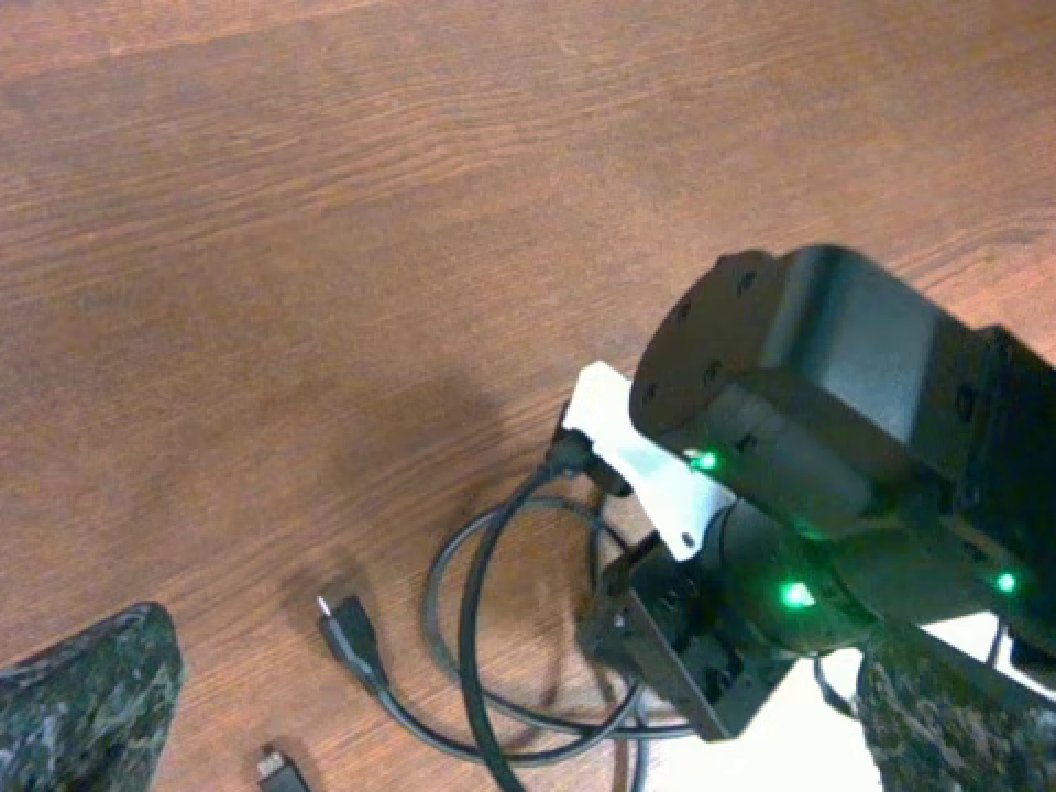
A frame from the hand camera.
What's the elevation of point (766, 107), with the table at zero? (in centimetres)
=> 0.0 centimetres.
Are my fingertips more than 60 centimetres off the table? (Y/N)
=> N.
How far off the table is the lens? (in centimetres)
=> 34.3 centimetres.
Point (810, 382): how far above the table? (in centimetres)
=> 22.4 centimetres.
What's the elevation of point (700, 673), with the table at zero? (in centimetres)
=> 11.4 centimetres.
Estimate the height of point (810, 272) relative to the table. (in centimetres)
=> 22.2 centimetres.
